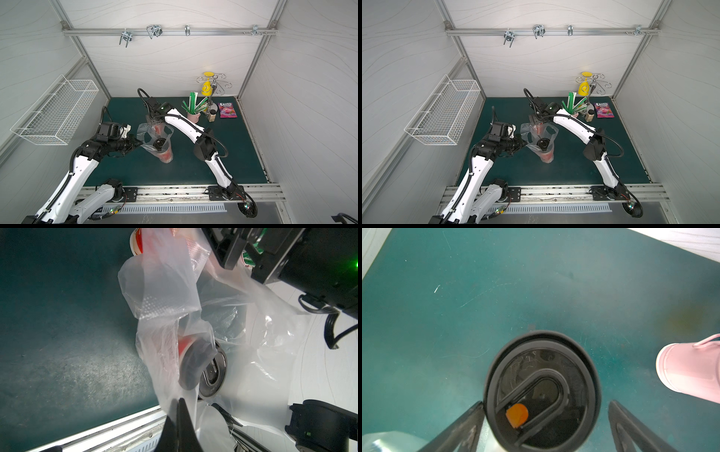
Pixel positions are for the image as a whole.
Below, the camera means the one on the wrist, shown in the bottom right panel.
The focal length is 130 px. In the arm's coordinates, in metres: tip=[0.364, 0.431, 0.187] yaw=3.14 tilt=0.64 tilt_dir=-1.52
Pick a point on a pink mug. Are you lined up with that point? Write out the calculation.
Pink mug: at (691, 371)
Spot straight below the gripper: (547, 379)
Error right in the image ≈ 0.236 m
Error up in the image ≈ 0.020 m
Image right, in the arm's axes = (cos(yaw), sin(yaw)) = (cos(3.14), sin(3.14)) = (-1.000, 0.002)
Image up, in the arm's axes = (-sin(yaw), cos(yaw)) = (-0.002, -1.000)
Move = error right × image right + error up × image up = 0.236 × (-1.000, 0.002) + 0.020 × (-0.002, -1.000) = (-0.236, -0.020) m
Target = tip + move = (0.364, 0.431) + (-0.236, -0.020) = (0.128, 0.411) m
Length of the move = √((-0.236)² + (-0.020)²) = 0.237 m
Lined up (within 0.02 m)? 0.237 ≥ 0.02, so no
